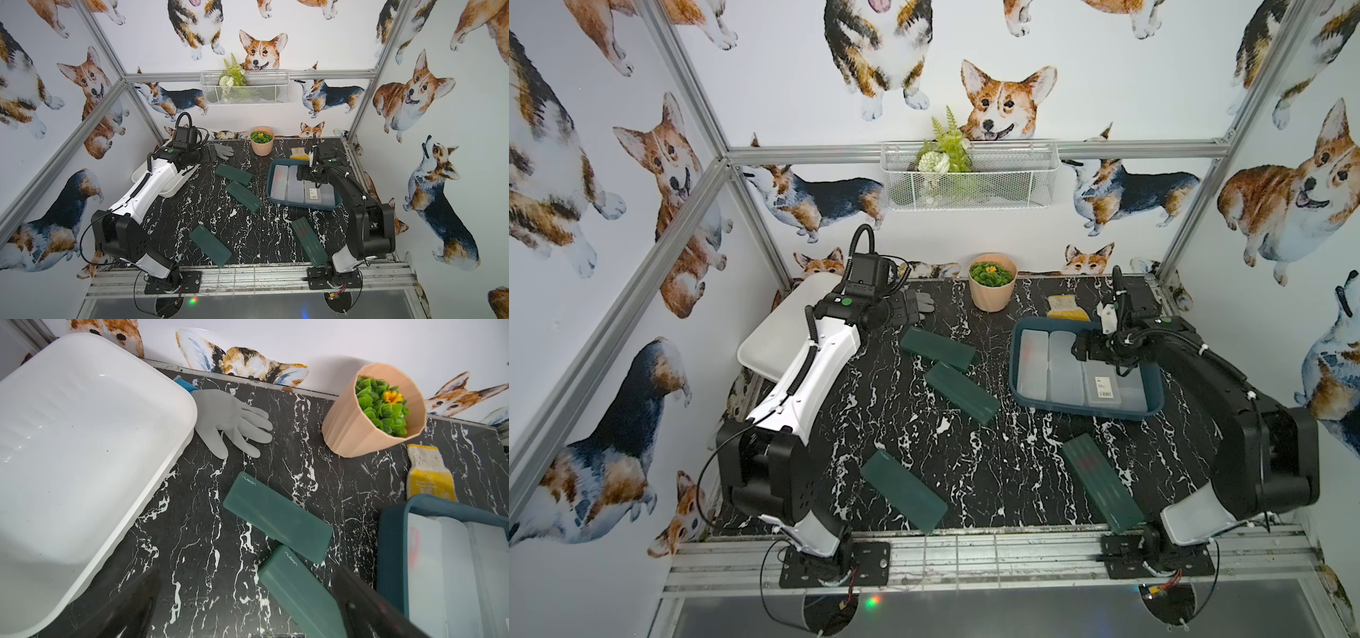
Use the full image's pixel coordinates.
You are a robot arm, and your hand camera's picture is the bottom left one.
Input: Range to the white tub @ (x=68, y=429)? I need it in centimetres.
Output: I'd say 30.4 centimetres.
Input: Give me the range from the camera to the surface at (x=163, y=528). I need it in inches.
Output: Somewhere near 11.7 inches.
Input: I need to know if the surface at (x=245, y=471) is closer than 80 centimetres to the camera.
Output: yes
